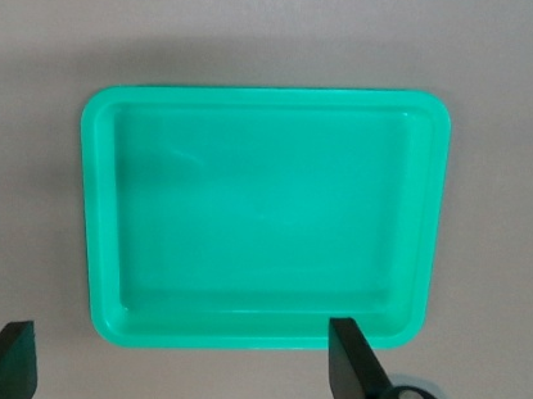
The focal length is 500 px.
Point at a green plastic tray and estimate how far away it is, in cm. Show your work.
Pixel: (256, 214)
Endpoints: (86, 215), (437, 220)
Apparent size = sqrt((437 - 86)^2 + (220 - 215)^2) = 351 px
Real size: about 33.2 cm
Distance from the camera = focal length * real size / apparent size = 500 * 33.2 / 351 = 47.3 cm
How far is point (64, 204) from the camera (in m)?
0.489
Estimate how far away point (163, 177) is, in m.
0.483
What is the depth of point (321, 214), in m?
0.493
